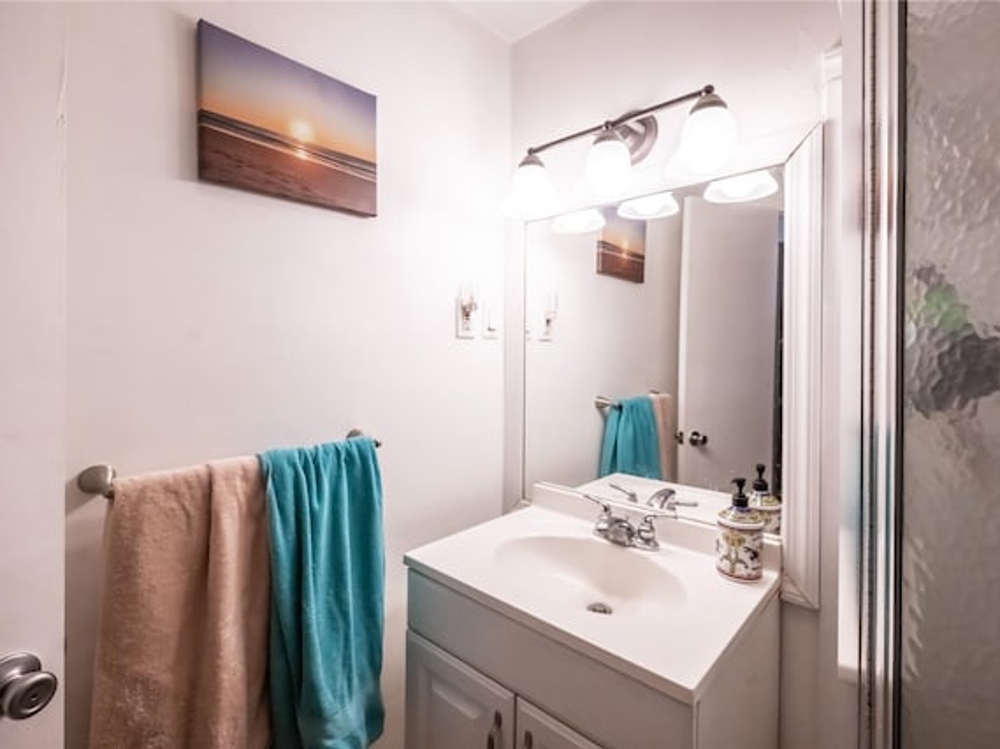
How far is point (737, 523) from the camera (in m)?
0.97
